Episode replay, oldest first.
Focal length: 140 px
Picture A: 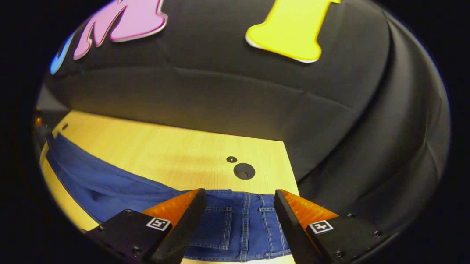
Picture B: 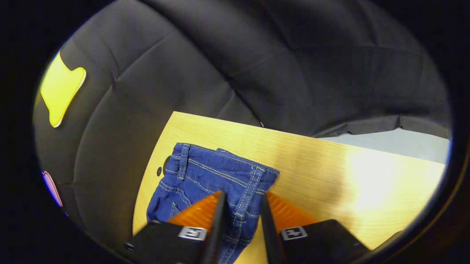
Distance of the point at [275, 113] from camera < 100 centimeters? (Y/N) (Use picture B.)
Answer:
Y.
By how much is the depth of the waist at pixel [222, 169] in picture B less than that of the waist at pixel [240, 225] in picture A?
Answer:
5.0 centimeters.
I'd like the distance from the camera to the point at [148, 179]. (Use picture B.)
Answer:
30.5 centimeters.
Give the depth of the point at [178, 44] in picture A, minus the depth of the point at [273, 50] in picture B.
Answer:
-13.3 centimeters.
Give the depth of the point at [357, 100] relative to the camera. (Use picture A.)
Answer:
28.9 centimeters.
